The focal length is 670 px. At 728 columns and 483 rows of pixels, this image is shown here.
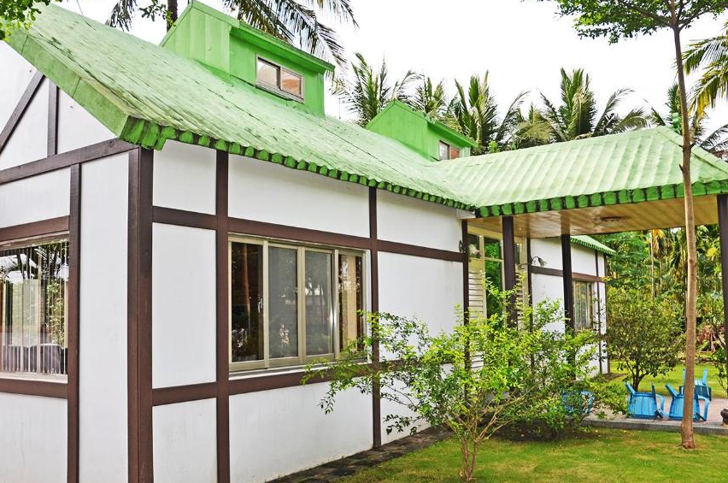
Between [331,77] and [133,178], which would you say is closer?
[133,178]

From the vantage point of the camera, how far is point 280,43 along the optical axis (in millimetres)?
10530

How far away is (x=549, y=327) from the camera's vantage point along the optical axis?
14.5 metres

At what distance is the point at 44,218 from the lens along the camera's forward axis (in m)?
6.53

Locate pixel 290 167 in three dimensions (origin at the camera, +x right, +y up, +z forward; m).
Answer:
(-0.80, 0.80, 7.24)

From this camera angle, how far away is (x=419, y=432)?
9286 millimetres

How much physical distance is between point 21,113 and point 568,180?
7218 mm

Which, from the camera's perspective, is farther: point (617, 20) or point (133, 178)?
point (617, 20)

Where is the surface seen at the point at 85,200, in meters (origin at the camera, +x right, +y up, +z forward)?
(-2.57, 0.38, 6.12)

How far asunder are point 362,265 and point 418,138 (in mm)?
6234

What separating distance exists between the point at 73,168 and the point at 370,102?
23655 millimetres

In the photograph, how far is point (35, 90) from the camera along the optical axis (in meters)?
6.75

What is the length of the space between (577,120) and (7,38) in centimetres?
2609

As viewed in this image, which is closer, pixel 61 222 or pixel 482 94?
pixel 61 222

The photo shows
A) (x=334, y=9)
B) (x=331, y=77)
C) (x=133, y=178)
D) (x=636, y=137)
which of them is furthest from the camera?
(x=331, y=77)

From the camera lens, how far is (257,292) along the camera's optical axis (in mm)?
6949

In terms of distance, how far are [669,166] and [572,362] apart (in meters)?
3.76

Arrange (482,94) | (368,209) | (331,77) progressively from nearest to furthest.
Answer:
(368,209) → (331,77) → (482,94)

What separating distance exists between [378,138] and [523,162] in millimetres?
3031

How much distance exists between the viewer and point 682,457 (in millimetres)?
7551

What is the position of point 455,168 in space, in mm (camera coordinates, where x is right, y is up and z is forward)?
(1661, 1314, 12111)

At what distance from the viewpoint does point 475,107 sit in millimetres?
30571

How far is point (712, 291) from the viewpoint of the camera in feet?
75.1
